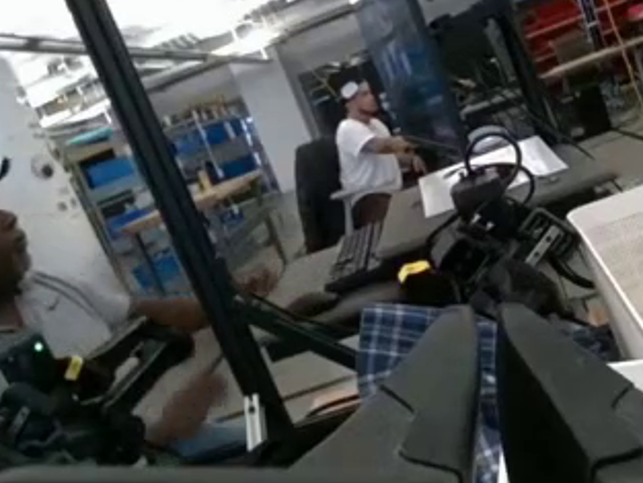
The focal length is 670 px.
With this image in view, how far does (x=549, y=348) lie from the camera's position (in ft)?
0.27

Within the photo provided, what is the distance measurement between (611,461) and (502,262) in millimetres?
613

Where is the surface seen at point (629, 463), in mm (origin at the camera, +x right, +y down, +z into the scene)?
(28, 20, 58)

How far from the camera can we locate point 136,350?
96.7 cm

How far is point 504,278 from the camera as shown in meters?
0.65

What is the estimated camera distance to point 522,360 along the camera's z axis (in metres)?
0.08

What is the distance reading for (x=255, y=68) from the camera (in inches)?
206.75

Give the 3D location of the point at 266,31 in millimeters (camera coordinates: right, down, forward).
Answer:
(-411, -1628, 5201)

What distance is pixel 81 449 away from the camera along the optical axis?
0.92m

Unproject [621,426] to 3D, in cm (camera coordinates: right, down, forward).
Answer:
(3.0, 1.9, 6.3)

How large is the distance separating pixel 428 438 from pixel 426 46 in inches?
40.70

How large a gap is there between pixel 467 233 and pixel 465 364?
2.065 ft

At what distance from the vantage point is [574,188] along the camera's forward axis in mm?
1129

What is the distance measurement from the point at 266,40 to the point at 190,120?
0.85m

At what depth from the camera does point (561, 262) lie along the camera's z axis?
0.67 meters

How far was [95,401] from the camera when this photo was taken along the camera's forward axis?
36.69 inches
